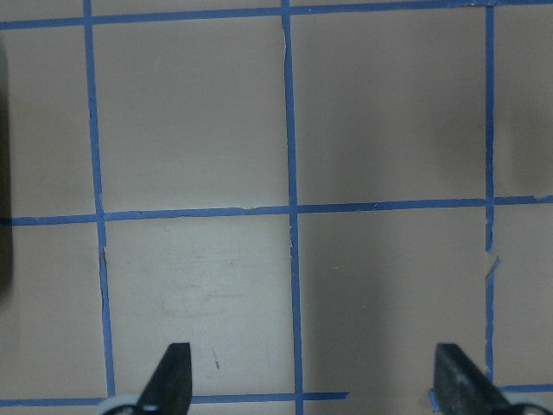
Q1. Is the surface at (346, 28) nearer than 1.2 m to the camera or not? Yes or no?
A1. yes

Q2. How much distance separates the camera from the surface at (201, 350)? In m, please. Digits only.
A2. 0.507

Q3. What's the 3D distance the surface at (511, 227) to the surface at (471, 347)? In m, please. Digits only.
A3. 0.157

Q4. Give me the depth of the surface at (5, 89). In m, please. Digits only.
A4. 0.490

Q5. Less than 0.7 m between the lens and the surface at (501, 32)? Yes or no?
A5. yes

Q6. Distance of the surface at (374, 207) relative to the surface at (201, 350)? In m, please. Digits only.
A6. 0.283

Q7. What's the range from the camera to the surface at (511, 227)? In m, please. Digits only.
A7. 0.491

